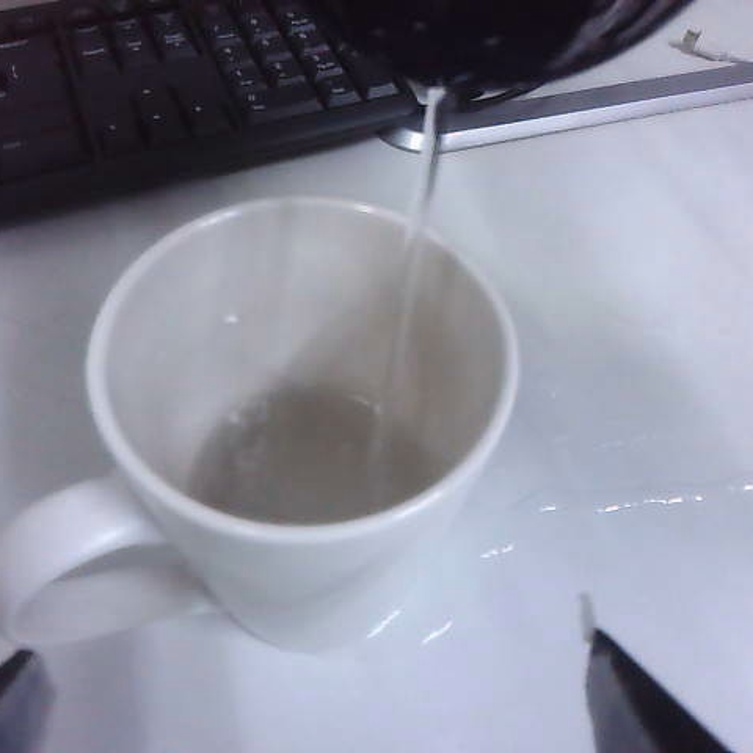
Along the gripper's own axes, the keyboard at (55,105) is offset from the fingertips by 0.139 meters left, 0.031 meters up and 0.274 meters forward.
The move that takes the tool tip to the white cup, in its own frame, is 0.018 meters left, 0.011 meters up and 0.103 meters forward.
